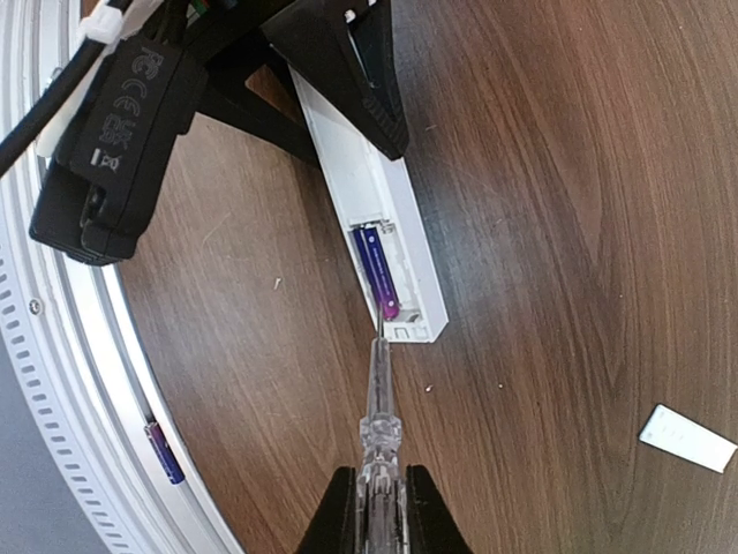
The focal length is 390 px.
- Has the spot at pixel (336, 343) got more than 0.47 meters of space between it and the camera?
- no
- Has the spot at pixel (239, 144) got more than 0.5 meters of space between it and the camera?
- no
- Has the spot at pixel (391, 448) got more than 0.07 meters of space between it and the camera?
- yes
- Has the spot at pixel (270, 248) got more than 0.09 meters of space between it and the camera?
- yes
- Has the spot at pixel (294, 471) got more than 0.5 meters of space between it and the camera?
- no
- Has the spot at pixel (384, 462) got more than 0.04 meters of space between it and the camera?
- yes
